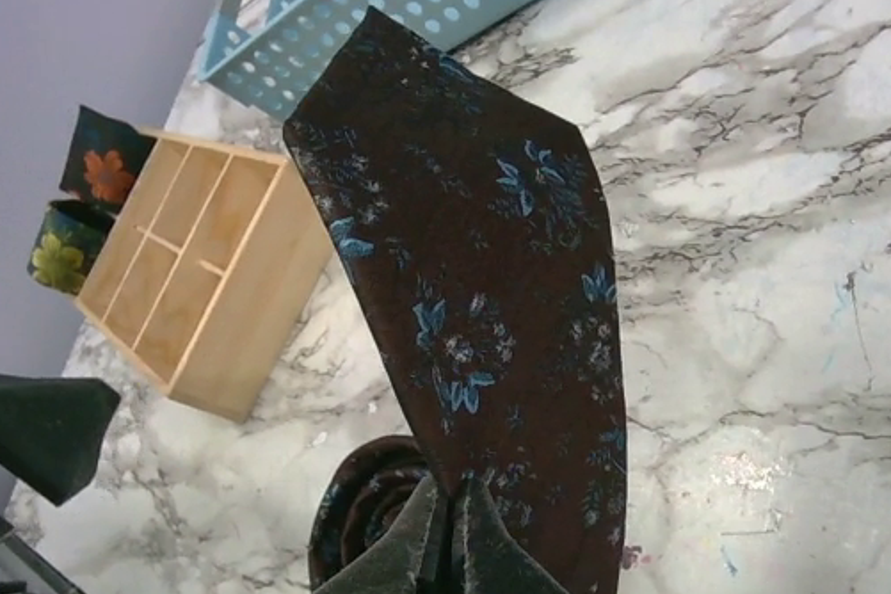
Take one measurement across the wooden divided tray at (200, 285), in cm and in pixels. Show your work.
Real span ~ 16.1 cm
Edge pixels: (158, 389), (254, 152)
Span in the image = sqrt((254 - 158)**2 + (389 - 152)**2) = 256 px
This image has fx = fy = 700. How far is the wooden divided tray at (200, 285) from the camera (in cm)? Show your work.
Depth = focal length * real span / span in the image = 700 * 16.1 / 256 = 44.0 cm
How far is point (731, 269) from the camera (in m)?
0.265
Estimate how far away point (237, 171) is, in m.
0.462
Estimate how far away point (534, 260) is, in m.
0.160
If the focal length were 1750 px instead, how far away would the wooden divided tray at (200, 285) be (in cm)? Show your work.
Depth = focal length * real span / span in the image = 1750 * 16.1 / 256 = 110.1 cm
